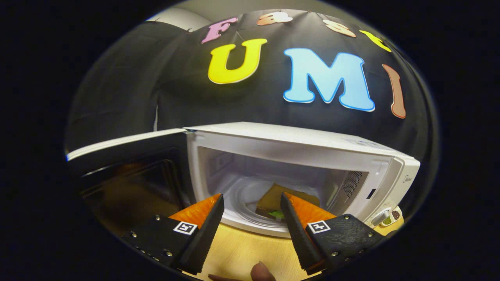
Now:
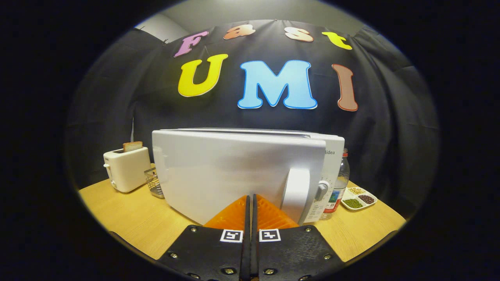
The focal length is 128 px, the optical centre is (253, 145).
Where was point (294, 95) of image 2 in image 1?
[351, 92]
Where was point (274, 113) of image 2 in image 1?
[328, 112]
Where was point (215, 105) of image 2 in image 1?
[256, 95]
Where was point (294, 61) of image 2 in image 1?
[346, 54]
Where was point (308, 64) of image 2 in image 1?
[361, 60]
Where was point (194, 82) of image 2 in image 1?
[228, 67]
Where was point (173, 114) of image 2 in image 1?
[202, 104]
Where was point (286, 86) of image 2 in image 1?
[342, 81]
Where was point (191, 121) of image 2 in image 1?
[224, 113]
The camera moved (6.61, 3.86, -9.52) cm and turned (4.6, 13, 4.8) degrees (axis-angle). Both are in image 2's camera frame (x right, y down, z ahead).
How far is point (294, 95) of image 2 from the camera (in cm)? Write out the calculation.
Same point in image 1: (351, 92)
Lens distortion: too large to triangulate
Depth ≈ 49.2 cm
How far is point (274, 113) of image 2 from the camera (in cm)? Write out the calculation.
Same point in image 1: (328, 112)
Lens distortion: too large to triangulate
Depth ≈ 51.9 cm
